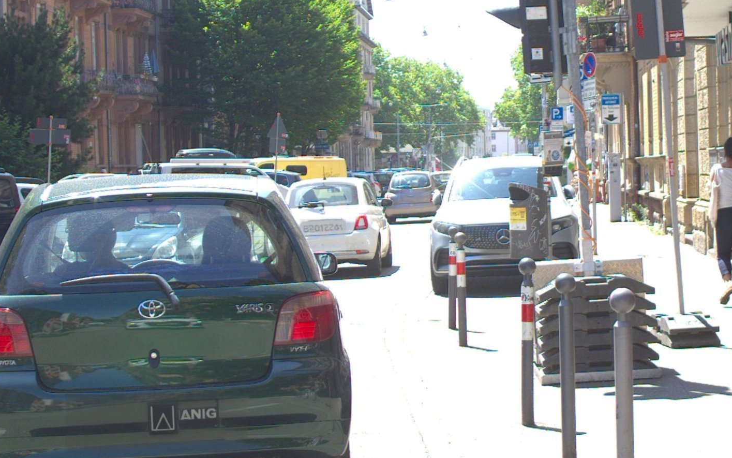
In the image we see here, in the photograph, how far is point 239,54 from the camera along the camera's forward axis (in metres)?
78.2

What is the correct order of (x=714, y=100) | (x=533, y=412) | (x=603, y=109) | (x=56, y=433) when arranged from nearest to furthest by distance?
(x=56, y=433), (x=533, y=412), (x=714, y=100), (x=603, y=109)

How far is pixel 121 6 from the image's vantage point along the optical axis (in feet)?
247

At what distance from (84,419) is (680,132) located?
2244cm

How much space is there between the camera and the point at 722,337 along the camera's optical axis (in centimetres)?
1451

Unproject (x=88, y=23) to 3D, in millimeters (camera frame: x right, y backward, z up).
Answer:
(-11557, -73568, 8508)

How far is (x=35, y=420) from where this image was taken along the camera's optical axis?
6.92m

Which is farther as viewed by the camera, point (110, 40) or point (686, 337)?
point (110, 40)

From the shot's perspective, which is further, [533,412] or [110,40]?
[110,40]

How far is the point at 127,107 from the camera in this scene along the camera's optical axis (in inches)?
3032

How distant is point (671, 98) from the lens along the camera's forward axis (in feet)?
93.3

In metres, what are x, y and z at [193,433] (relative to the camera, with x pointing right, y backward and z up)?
(-0.68, -7.02, -0.80)

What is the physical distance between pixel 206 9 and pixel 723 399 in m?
70.3

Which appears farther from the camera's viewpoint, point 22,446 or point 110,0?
point 110,0

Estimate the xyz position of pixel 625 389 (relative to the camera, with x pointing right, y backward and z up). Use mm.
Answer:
(1683, -11526, -1032)

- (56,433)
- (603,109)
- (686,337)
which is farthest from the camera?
(603,109)

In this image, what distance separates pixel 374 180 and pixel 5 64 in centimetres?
1120

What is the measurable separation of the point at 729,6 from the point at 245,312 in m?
11.9

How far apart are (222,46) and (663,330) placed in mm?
65413

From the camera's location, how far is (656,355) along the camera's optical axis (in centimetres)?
1353

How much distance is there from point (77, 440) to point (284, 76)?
72.9 meters

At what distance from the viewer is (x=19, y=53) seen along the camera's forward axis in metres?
51.2

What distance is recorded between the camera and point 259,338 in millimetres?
7069
